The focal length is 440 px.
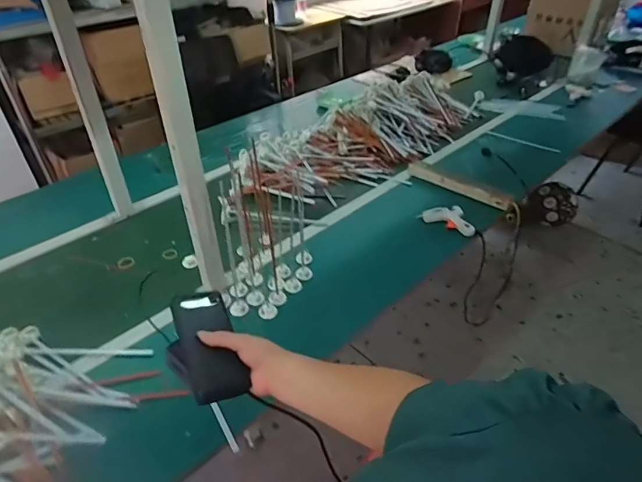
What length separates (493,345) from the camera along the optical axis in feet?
5.609

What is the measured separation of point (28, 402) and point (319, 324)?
0.970 meters

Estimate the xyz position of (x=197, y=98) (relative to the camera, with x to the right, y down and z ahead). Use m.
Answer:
(-0.716, -0.822, 2.573)

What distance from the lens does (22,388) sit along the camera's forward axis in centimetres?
79.3

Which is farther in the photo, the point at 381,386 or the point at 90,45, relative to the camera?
the point at 90,45

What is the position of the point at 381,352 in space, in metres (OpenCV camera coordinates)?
(0.241, 0.446, 1.786)

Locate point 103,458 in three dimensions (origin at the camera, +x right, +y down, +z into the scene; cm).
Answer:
(-34.8, 34.8, 71.0)

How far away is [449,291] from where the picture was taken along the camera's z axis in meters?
1.842

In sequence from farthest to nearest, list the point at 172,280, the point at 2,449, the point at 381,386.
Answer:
the point at 172,280 → the point at 2,449 → the point at 381,386

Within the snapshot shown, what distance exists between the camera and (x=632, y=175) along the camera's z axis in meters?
2.307

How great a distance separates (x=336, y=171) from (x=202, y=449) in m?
0.925

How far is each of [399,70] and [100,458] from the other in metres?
1.850

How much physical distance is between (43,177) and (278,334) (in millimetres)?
1466

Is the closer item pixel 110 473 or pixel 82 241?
pixel 110 473

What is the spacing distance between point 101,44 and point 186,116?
1.621 m

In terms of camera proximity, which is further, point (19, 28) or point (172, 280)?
point (19, 28)

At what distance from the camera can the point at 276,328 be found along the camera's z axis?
1.621 meters

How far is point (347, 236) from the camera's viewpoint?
4.575 feet

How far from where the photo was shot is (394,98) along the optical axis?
1.610 metres

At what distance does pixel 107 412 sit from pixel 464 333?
1.342 m

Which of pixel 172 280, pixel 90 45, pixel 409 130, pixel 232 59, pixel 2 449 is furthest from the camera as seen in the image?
pixel 232 59

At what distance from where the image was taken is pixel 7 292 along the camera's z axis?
1059 mm

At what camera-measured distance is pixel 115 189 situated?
1.201 m
